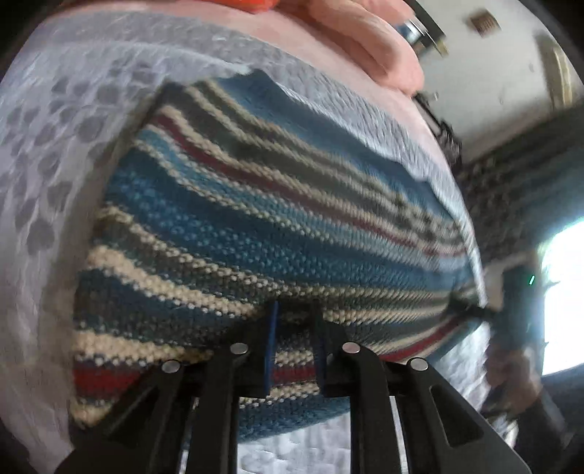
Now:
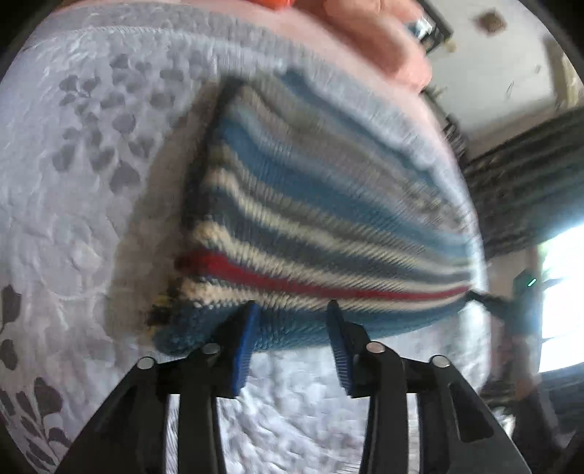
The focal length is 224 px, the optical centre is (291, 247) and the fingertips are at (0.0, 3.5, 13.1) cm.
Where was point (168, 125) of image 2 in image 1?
[91, 162]
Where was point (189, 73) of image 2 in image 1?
[127, 91]
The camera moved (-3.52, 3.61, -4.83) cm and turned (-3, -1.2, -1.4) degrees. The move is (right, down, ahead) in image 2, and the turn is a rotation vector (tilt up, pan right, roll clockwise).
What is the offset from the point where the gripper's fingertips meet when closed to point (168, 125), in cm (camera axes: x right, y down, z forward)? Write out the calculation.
Same point in image 1: (91, 162)
Lens distortion: too large to triangulate
Estimated depth: about 13.8 cm
Right of the camera: about -9.8 cm
Down from the camera: about -9.7 cm
From the fingertips = (right, down, depth) - fingertips = (-9.8, -9.7, 13.8) - (0.0, 3.5, 13.1) = (-9.8, -13.2, 0.7) cm
Would the fingertips close on that exact spot? no
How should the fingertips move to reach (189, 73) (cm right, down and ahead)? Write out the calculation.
Same point in image 1: (127, 91)
Lens distortion: too large to triangulate
Estimated depth: about 15.5 cm
Right of the camera: about -10.3 cm
Down from the camera: about -17.6 cm
From the fingertips = (right, down, depth) - fingertips = (-10.3, -17.6, 15.5) - (0.0, 3.5, 13.1) = (-10.3, -21.1, 2.4) cm
Would the fingertips close on that exact spot? no
